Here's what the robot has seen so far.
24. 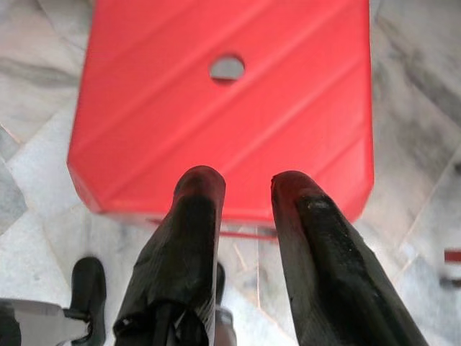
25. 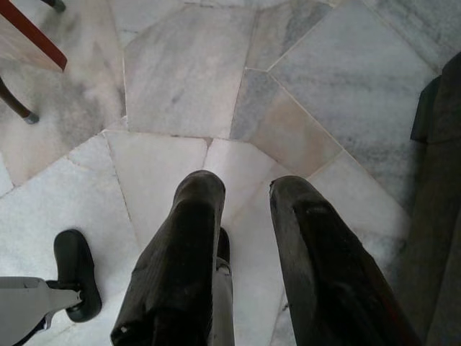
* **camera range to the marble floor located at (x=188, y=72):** 67 centimetres
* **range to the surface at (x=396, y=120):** 67 centimetres
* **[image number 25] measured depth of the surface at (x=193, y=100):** 67 centimetres
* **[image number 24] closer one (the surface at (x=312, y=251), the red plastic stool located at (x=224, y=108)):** the surface at (x=312, y=251)
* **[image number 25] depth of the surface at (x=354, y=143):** 66 centimetres
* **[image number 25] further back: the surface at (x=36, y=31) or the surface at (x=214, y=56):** the surface at (x=214, y=56)
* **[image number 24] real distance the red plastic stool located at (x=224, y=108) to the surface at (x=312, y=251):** 20 centimetres
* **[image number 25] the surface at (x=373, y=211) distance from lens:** 65 centimetres
